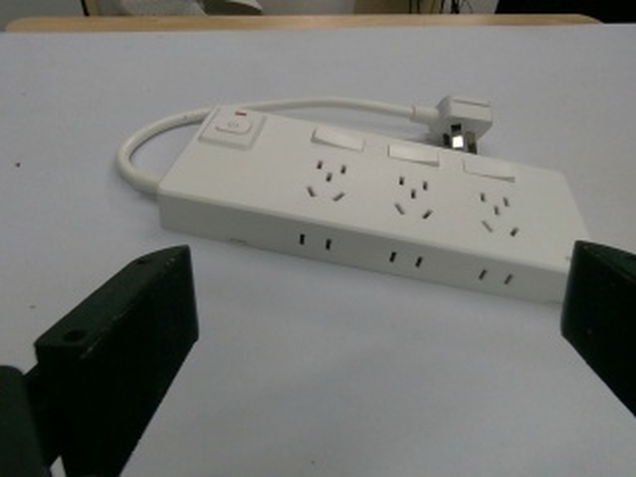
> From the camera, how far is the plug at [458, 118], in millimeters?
About 281 mm from the camera.
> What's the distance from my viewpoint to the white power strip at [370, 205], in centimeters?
Depth: 21 cm.
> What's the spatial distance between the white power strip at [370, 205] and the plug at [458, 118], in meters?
Best guess: 0.11 m.
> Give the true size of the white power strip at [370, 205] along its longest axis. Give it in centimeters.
About 25 cm, I think.
